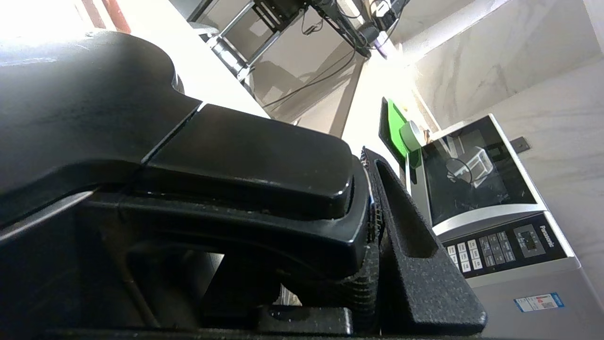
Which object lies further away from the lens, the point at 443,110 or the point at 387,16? The point at 443,110.
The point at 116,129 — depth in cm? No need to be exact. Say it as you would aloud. Seven centimetres.
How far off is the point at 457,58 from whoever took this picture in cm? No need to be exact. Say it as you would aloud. One hundred thirty centimetres.
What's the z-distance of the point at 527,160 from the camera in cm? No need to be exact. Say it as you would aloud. One hundred four centimetres.
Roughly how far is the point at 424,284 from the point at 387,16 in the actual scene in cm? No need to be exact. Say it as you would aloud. One hundred thirty-three centimetres.
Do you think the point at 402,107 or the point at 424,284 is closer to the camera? The point at 424,284.
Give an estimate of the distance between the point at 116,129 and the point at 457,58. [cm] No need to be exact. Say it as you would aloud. One hundred fifty centimetres.
